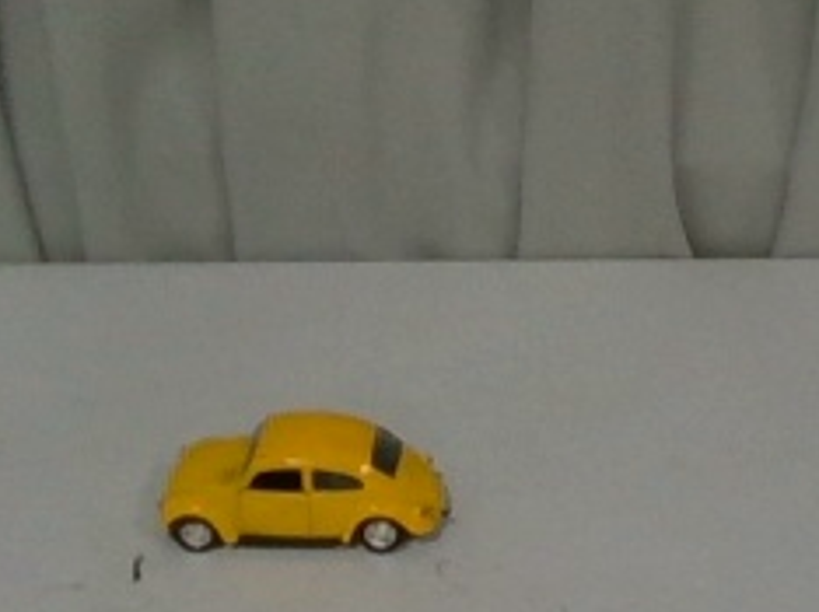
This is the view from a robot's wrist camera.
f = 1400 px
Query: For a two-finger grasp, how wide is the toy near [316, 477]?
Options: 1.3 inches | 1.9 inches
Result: 1.9 inches
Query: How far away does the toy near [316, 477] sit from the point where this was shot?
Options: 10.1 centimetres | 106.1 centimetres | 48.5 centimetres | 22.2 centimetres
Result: 48.5 centimetres
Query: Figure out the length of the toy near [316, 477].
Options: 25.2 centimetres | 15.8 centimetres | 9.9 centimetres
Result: 9.9 centimetres
